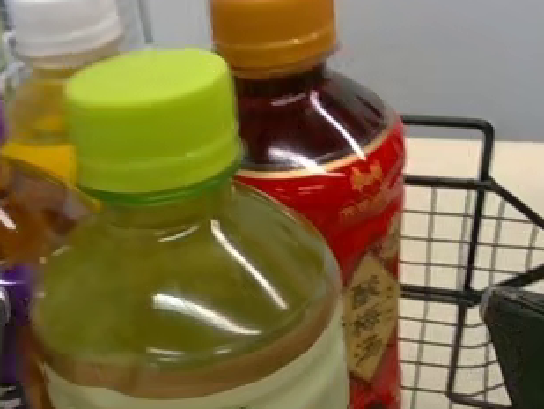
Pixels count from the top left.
Prompt: Would it be correct to say the yellow bottle @ x=66, y=20 sits farther from the lens than the lime cap @ x=152, y=113?
Response: Yes.

Prompt: If someone behind the camera can't find the lime cap @ x=152, y=113, should I say check to the right or left of the yellow bottle @ x=66, y=20?
Response: Right.

Prompt: To make the orange cap @ x=268, y=11 bump the yellow bottle @ x=66, y=20 by a sideways shove, should the shove go rightward or leftward, as the camera sees it?
Response: Leftward.

Prompt: Between the lime cap @ x=152, y=113 and the orange cap @ x=268, y=11, which has the larger pixel column number, counting from the image's left edge: the lime cap @ x=152, y=113 or the orange cap @ x=268, y=11?
Response: The orange cap.

Prompt: In a NumPy image array indexed as img[row, col] with row 0 at the top, is the row index of the lime cap @ x=152, y=113 larger than that of the orange cap @ x=268, y=11?
Response: Yes.

